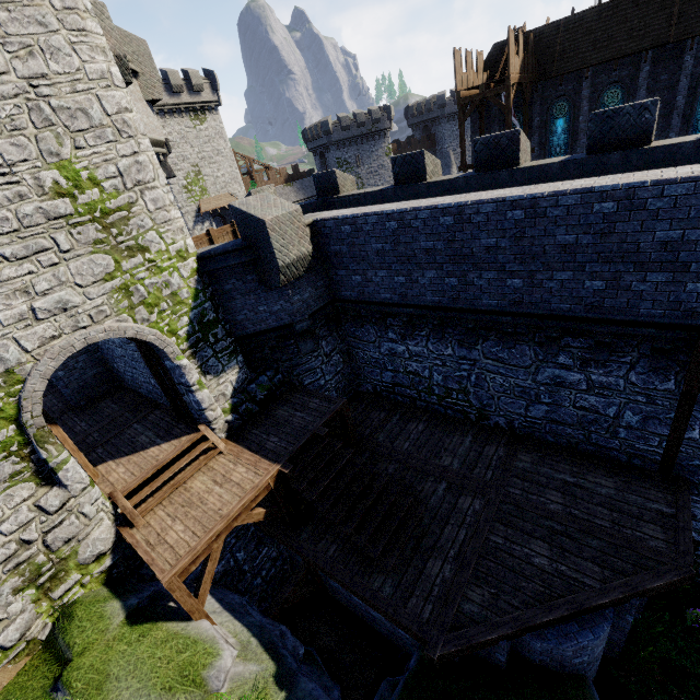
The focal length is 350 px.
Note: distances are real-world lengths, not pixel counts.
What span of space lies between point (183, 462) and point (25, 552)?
3.28 meters

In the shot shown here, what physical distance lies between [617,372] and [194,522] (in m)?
10.4

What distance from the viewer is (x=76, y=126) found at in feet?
22.9

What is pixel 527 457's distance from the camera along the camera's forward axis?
32.6ft

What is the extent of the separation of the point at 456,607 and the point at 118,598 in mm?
7233

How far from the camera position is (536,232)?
7.21 metres

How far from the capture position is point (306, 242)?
981 cm

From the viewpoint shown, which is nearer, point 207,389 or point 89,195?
point 89,195

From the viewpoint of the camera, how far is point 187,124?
39.0 m

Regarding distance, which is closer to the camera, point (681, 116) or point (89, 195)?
point (89, 195)

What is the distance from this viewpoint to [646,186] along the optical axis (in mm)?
5887

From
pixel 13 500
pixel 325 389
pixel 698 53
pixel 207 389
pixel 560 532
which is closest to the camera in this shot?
pixel 13 500

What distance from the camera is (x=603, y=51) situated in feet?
73.2

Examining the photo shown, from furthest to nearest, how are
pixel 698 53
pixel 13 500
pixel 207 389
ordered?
pixel 698 53 > pixel 207 389 > pixel 13 500

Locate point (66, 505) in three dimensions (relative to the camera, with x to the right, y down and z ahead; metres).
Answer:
(-6.10, 3.35, 7.53)

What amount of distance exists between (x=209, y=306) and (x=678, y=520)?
12.4m

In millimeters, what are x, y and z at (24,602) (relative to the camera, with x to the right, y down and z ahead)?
(-6453, 5000, 6941)

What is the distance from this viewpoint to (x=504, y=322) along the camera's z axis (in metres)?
8.69

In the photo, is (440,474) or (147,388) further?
(147,388)

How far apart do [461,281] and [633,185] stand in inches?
143

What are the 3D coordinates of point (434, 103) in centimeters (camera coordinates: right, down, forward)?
(1370, -3986, 5656)

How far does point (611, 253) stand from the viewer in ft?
21.8

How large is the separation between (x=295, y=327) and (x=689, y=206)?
29.2 ft
